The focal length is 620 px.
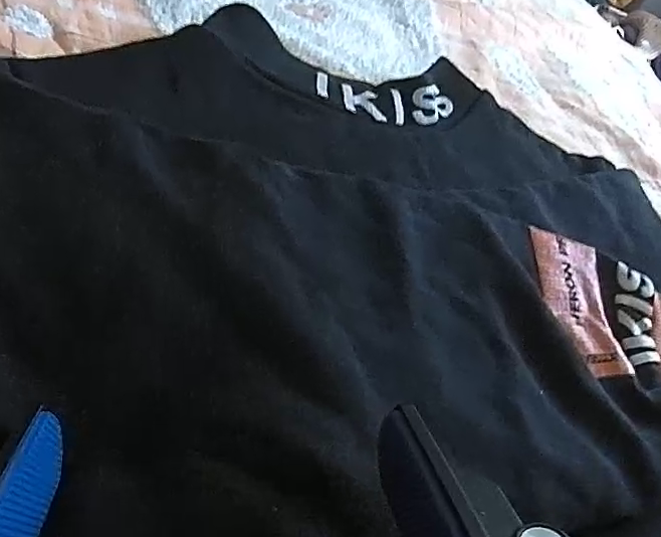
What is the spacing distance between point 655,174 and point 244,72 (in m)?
0.368

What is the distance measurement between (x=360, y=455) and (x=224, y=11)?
195 mm

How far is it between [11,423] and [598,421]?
7.09 inches

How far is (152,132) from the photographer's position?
18.5cm

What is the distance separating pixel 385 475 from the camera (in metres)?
0.114

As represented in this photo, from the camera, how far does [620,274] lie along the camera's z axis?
26.5 cm

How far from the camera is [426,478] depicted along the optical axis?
9.3cm

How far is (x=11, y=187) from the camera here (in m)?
0.139

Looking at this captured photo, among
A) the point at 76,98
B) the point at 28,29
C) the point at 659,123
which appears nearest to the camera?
the point at 76,98

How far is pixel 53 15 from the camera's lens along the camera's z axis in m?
0.232

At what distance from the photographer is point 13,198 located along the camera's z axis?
13.8 centimetres

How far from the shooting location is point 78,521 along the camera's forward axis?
10.0 centimetres

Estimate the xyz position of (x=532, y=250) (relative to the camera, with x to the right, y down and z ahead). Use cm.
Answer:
(8.5, -0.7, 24.9)

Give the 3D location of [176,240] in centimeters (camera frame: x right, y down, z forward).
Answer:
(-3.9, -0.7, 15.6)

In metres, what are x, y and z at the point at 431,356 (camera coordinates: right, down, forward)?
(0.029, 0.025, 0.176)

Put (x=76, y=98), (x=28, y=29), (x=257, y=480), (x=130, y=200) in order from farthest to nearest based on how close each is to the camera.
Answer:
(x=28, y=29) → (x=76, y=98) → (x=130, y=200) → (x=257, y=480)

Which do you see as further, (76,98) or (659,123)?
(659,123)

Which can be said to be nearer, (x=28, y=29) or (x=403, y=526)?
(x=403, y=526)

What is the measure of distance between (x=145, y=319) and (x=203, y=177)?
6.0 cm

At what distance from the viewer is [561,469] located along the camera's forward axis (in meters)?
0.171

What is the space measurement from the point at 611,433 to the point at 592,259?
94 millimetres

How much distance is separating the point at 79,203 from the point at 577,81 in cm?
47.8

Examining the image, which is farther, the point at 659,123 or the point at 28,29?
the point at 659,123
